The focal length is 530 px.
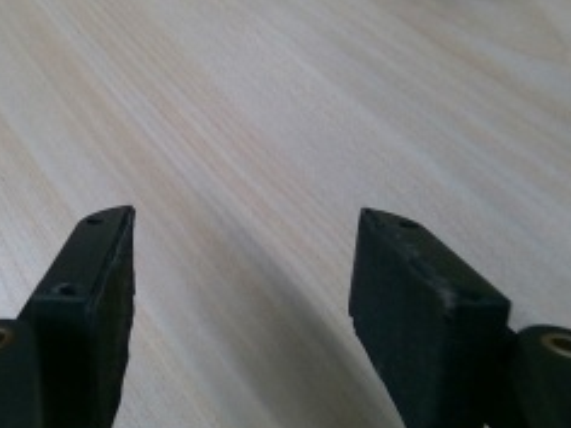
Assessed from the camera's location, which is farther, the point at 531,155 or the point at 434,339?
the point at 531,155

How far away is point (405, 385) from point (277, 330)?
0.06 metres

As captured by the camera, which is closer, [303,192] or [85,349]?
[85,349]

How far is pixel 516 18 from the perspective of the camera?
0.16m

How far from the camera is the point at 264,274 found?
0.14 meters

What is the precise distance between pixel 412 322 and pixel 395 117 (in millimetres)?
86

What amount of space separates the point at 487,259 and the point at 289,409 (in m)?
0.06

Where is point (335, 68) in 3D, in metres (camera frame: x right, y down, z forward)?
(0.014, -0.043, 0.160)

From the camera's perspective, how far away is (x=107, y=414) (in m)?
0.07

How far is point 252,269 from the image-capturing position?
0.467 ft

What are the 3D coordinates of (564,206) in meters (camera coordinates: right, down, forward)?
(0.068, -0.002, 0.145)

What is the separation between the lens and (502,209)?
0.476 ft

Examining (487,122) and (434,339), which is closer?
(434,339)

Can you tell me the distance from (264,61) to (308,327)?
8.1 centimetres

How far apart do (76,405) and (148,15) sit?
0.14 meters

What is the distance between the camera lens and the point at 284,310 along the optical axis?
13.8 cm

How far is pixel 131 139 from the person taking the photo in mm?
156

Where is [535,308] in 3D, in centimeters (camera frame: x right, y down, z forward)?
(5.8, 2.2, 13.7)

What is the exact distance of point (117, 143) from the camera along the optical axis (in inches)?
6.12

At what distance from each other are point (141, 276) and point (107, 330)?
0.07 metres

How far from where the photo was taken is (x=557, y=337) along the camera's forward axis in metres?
0.07
